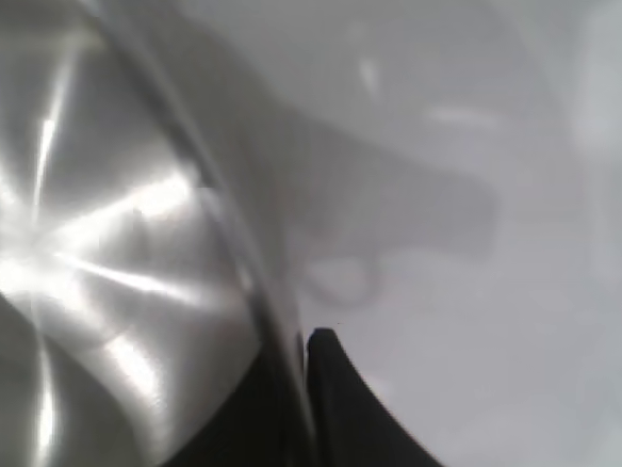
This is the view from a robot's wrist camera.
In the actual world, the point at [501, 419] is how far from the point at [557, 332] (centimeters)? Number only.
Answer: 3.8
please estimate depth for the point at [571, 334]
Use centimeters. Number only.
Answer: 17.8
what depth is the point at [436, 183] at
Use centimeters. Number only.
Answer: 17.3
